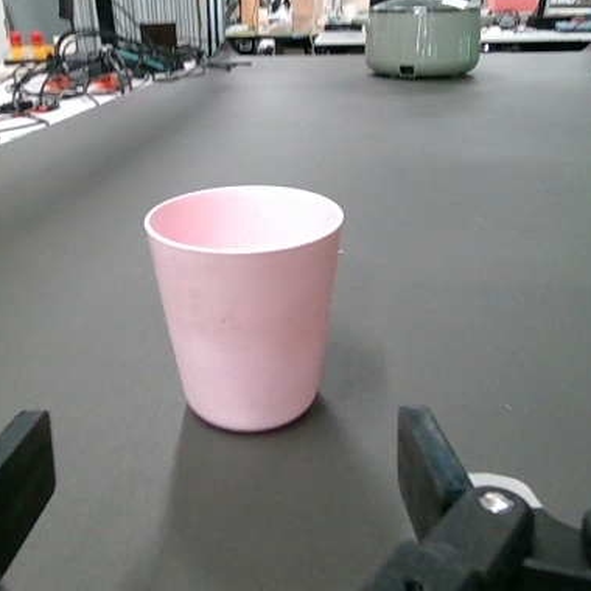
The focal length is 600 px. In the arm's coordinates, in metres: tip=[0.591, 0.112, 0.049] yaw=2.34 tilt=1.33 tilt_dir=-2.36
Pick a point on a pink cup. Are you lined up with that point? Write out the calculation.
Pink cup: pixel (244, 305)
Spot straight below the gripper: (240, 569)
Gap right in the image ≈ 0.003 m
Gap up in the image ≈ 0.052 m
Image right, in the arm's axes = (cos(yaw), sin(yaw)) = (cos(2.34), sin(2.34)) = (-0.696, 0.718)
Image up, in the arm's axes = (-sin(yaw), cos(yaw)) = (-0.718, -0.696)
Move = gap right × image right + gap up × image up = 0.003 × (-0.696, 0.718) + 0.052 × (-0.718, -0.696) = (-0.039, -0.034) m
New position = tip + move = (0.591, 0.112) + (-0.039, -0.034) = (0.552, 0.078) m
Distance to move = √((-0.039)² + (-0.034)²) = 0.052 m
Lined up (within 0.02 m)? 0.052 ≥ 0.02, so no
